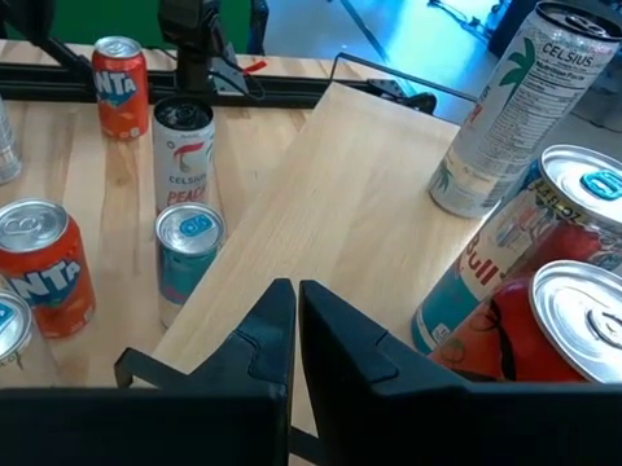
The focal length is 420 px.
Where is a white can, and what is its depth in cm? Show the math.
Location: (184, 118)
Endpoints: (153, 154), (211, 154)
Size in the image = 211 − 153 = 58 px
Physical size ≈ 5.3 cm
Distance from the camera = focal length × physical size / size in the image = 420 × 5.3 / 58 = 38.4 cm
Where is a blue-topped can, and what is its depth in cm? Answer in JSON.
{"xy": [191, 227], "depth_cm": 31.7}
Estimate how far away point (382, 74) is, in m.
0.852
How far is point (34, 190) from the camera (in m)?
0.493
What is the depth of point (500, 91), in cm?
28.6
